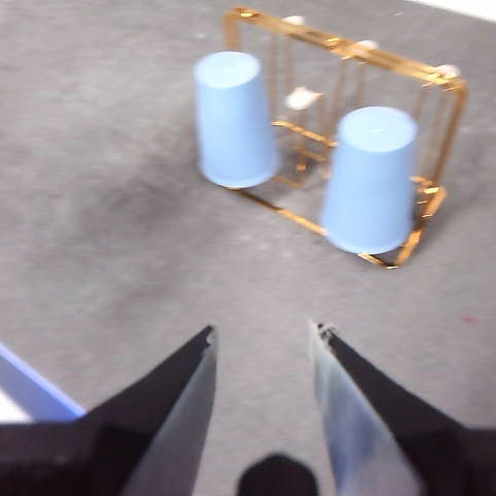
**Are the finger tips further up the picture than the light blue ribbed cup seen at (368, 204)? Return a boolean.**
False.

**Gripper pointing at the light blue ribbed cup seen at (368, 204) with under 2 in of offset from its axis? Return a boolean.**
false

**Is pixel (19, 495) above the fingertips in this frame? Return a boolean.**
False.

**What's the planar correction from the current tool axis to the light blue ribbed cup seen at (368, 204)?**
You'd move 7.8 cm right and 3.1 cm down.

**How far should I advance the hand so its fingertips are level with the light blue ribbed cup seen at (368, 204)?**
About 24.5 cm along the axis.

